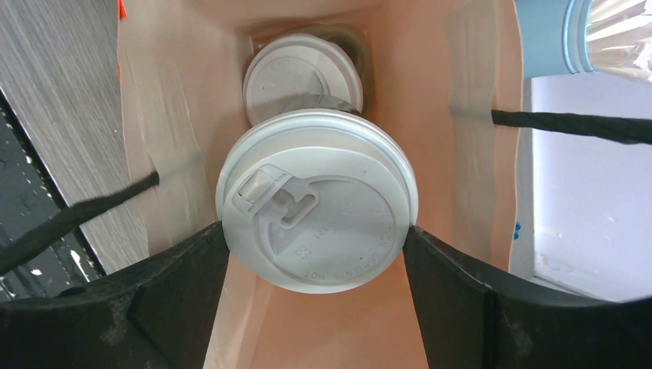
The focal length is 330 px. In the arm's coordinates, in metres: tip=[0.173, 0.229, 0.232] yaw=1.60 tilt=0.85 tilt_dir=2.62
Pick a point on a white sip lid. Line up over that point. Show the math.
White sip lid: at (317, 197)
Where the gripper would land: (315, 228)
Offset right in the image: about -0.008 m
Offset up in the image: about 0.017 m
Image right, in the arm's axes = (cos(yaw), sin(yaw)) = (cos(1.60), sin(1.60)) = (-0.029, 1.000)
Image up, in the arm's axes = (-sin(yaw), cos(yaw)) = (-1.000, -0.029)
Move = offset right * image right + offset up * image up = -0.008 * (-0.029, 1.000) + 0.017 * (-1.000, -0.029) = (-0.017, -0.008) m
Target = tip + move = (0.173, 0.229) + (-0.017, -0.008) = (0.156, 0.221) m
Distance to move = sqrt((-0.017)^2 + (-0.008)^2) = 0.019 m
Lined up already (within 0.02 m)? 0.019 < 0.02, so yes
